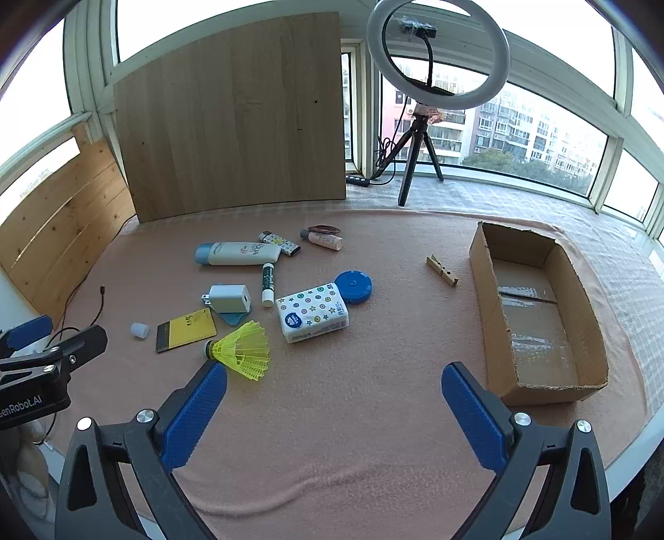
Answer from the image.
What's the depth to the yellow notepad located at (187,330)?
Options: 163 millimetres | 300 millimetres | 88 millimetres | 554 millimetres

300 millimetres

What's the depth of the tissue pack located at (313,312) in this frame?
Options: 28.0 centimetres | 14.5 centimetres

28.0 centimetres

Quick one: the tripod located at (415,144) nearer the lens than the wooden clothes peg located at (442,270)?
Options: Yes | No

No

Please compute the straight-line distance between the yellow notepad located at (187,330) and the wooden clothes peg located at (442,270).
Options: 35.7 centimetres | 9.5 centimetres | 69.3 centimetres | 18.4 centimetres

35.7 centimetres

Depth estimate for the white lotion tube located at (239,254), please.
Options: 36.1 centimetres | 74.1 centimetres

36.1 centimetres

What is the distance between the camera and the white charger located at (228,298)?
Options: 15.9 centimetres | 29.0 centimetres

29.0 centimetres

